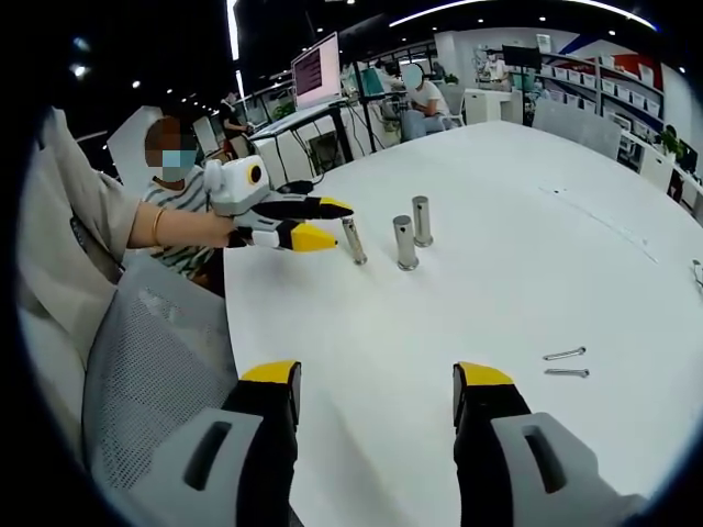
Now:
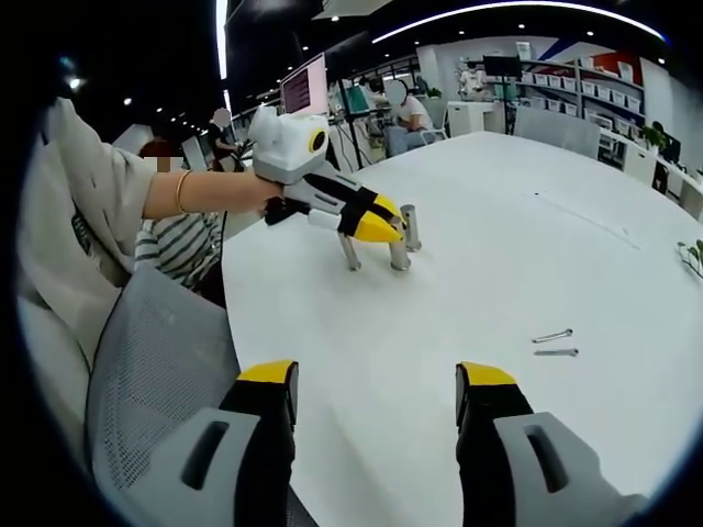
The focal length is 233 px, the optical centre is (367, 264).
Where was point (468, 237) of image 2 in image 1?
[482, 235]
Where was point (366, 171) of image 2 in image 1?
[376, 156]
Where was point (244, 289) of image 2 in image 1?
[245, 278]
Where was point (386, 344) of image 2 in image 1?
[387, 348]
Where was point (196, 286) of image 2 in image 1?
[200, 268]
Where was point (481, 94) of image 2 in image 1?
[500, 84]
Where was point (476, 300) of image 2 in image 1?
[486, 306]
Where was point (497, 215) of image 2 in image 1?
[513, 212]
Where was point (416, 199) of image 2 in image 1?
[428, 189]
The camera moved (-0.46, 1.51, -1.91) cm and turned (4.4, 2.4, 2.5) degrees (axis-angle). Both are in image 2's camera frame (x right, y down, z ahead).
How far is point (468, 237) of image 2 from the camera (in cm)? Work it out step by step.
Same point in image 1: (482, 235)
Lens distortion: too large to triangulate
Depth ≈ 31.9 cm
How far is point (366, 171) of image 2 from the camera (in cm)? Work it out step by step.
Same point in image 1: (376, 156)
Lens distortion: too large to triangulate
Depth ≈ 65.3 cm
